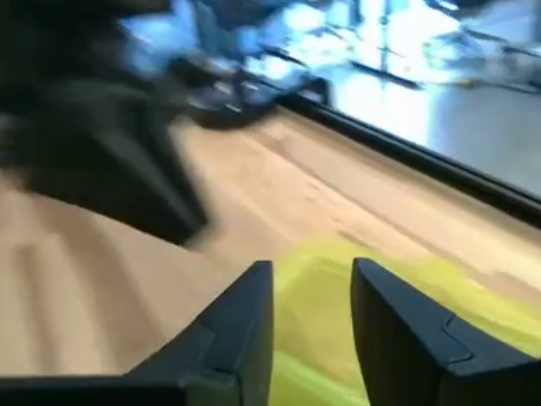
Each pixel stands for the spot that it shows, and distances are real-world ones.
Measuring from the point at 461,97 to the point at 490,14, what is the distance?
1124mm

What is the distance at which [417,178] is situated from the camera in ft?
1.621

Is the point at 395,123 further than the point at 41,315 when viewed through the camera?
Yes

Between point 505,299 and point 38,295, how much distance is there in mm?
374

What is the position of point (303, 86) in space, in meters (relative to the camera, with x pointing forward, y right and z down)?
(0.689, 0.050, -0.176)

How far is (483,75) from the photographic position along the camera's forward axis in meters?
3.193

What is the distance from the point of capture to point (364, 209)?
45.3 cm

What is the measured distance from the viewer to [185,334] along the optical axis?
6.9cm

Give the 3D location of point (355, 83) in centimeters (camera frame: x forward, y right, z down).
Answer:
(337.9, 63.0, -88.3)

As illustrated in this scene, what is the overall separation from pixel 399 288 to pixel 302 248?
323mm

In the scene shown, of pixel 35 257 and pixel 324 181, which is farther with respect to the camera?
pixel 324 181

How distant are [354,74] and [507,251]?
3.364m

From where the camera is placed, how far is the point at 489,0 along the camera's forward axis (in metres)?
3.323

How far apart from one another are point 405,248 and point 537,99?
2.964 metres

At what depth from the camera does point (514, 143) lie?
2392 millimetres

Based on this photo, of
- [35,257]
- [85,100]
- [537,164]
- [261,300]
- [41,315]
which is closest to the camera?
[261,300]

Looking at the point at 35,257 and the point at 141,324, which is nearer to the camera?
the point at 141,324

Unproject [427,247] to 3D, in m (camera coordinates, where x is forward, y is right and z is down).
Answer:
(0.396, 0.136, 0.038)

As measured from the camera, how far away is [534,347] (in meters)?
0.299

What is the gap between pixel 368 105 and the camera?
302.4cm

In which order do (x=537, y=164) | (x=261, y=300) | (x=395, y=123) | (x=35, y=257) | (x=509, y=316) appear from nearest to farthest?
(x=261, y=300)
(x=509, y=316)
(x=35, y=257)
(x=537, y=164)
(x=395, y=123)

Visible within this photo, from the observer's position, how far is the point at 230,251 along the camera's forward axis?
16.34 inches

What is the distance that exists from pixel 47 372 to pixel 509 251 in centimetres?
37.0
